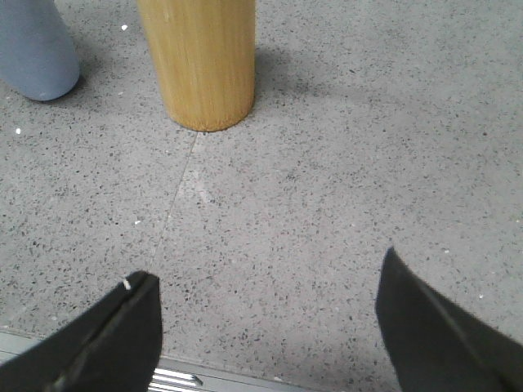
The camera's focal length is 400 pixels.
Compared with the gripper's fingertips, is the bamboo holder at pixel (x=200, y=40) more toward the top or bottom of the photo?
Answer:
Top.
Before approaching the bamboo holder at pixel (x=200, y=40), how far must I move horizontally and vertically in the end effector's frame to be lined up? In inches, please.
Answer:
1.7 inches left / 2.7 inches up.
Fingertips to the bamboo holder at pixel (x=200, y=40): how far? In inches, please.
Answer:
7.8 inches.
